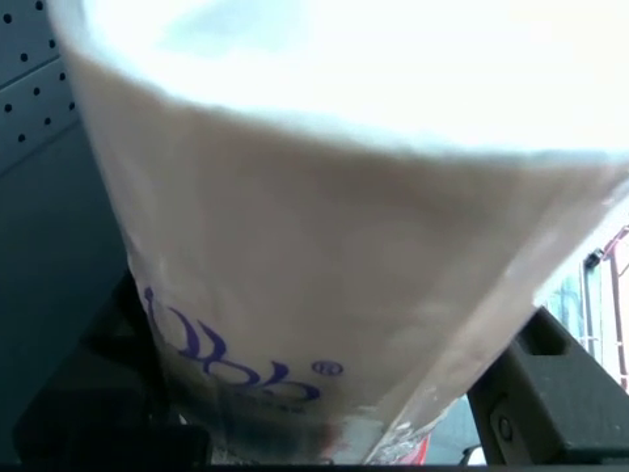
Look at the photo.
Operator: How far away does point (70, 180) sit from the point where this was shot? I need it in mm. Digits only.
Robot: 303
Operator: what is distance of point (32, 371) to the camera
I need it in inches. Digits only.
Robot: 8.3
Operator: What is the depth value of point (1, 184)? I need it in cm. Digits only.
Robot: 28.8
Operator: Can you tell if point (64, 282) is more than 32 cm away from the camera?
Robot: No.
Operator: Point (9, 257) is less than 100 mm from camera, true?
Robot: No.
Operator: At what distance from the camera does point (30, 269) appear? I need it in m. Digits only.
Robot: 0.251
